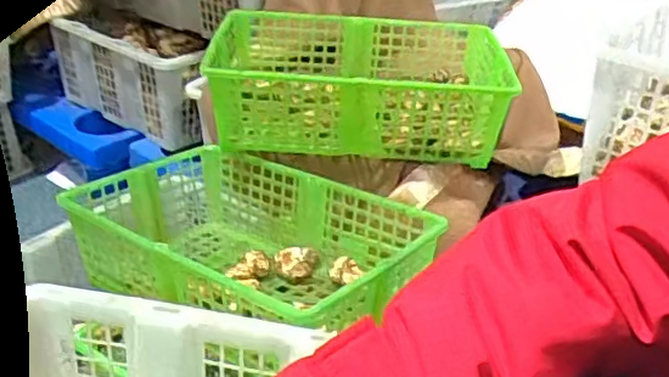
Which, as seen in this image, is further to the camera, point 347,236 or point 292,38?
point 292,38

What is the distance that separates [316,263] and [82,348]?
27.1cm

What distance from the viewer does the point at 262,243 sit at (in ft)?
2.635

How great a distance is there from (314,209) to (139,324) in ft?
0.942

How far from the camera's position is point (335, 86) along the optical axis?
72.4 cm

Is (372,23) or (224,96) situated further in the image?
(372,23)

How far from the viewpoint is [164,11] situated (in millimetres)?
1192

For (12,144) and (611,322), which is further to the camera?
(12,144)

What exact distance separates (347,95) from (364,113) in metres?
0.029

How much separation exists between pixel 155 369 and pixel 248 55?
19.51 inches

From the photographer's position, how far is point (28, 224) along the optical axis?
1100mm

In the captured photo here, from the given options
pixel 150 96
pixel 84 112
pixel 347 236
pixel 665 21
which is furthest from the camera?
pixel 84 112

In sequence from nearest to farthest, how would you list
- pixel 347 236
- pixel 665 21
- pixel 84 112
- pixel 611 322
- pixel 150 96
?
pixel 611 322 < pixel 347 236 < pixel 665 21 < pixel 150 96 < pixel 84 112

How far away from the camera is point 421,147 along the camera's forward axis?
758 mm

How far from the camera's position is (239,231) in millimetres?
822

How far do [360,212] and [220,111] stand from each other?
0.617 ft

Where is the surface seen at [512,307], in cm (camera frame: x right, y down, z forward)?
(8.4, 5.6, 32.3)

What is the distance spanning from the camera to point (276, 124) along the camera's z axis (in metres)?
0.775

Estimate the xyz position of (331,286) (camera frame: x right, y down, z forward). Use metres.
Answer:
(-0.003, 0.101, 0.708)

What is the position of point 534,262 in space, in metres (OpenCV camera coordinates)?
(0.096, 0.035, 0.331)

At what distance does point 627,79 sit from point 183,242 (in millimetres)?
503

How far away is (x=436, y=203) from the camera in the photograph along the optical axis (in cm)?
76.9

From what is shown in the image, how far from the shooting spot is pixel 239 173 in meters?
0.802
